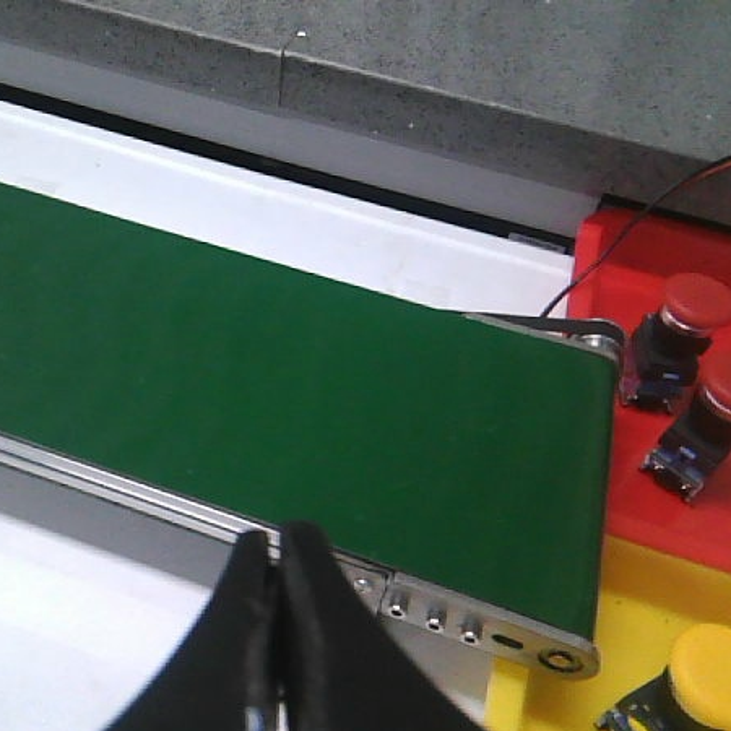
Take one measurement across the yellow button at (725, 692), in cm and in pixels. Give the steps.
Physical span: about 3.6 cm
Edge pixels: (725, 626), (725, 730)
Apparent span = 730 - 626 = 104 px
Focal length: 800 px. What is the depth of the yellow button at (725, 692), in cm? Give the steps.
Depth = focal length * physical span / apparent span = 800 * 3.6 / 104 = 27.7 cm
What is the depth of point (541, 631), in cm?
29.5
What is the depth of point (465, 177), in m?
0.542
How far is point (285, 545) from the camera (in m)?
0.107
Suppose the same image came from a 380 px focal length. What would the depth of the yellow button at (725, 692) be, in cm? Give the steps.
Depth = focal length * physical span / apparent span = 380 * 3.6 / 104 = 13.2 cm
